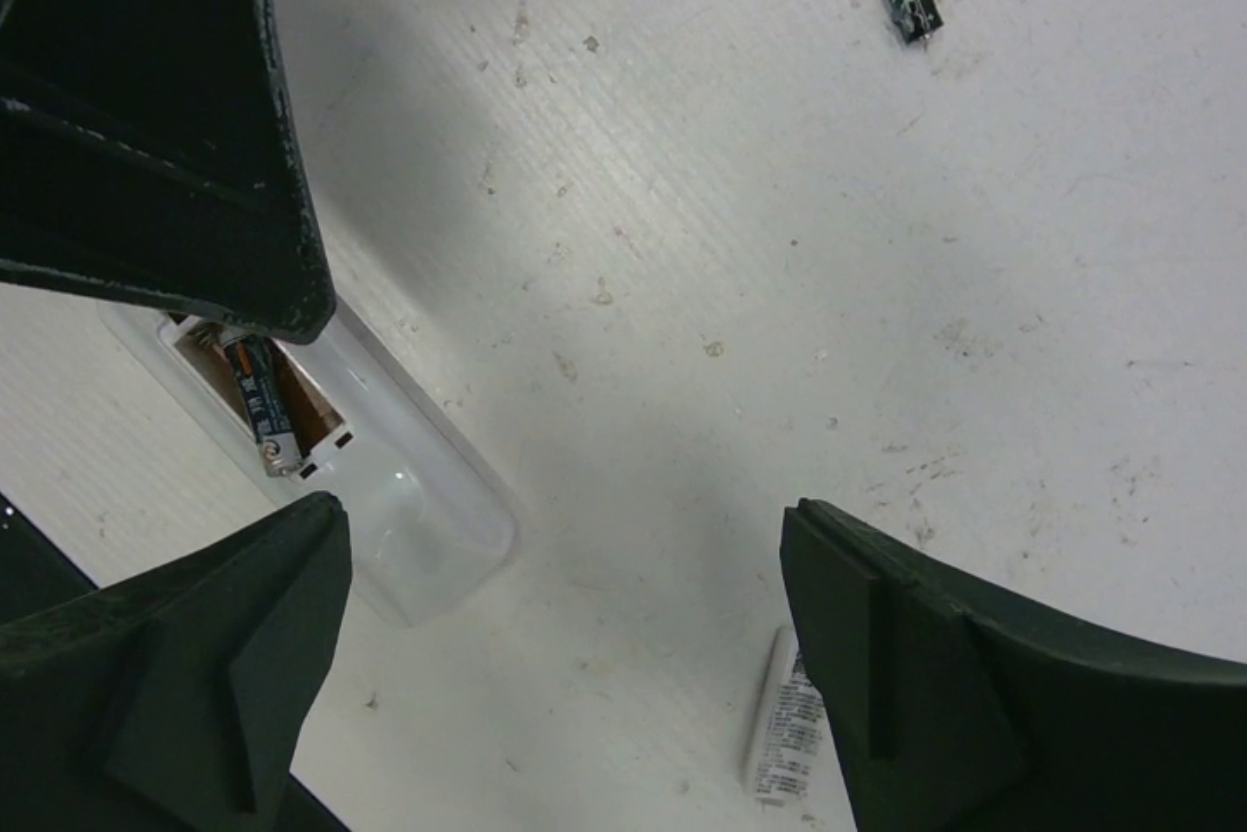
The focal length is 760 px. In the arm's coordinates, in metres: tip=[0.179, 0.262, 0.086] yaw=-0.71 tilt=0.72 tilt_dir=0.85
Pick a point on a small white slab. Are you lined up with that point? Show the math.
Small white slab: at (783, 715)
Where the gripper would land, going straight down: (566, 434)
Error right in the image ≈ 0.070 m
Error up in the image ≈ -0.091 m
Image right, in the arm's axes = (cos(yaw), sin(yaw)) = (cos(-0.71), sin(-0.71)) = (0.758, -0.652)
Image up, in the arm's axes = (-sin(yaw), cos(yaw)) = (0.652, 0.758)
Move = error right × image right + error up × image up = 0.070 × (0.758, -0.652) + (-0.091) × (0.652, 0.758) = (-0.006, -0.115) m
Target = tip + move = (0.179, 0.262) + (-0.006, -0.115) = (0.173, 0.147) m
Distance to move = √((-0.006)² + (-0.115)²) = 0.115 m
Lined up (within 0.02 m)? 0.115 ≥ 0.02, so no
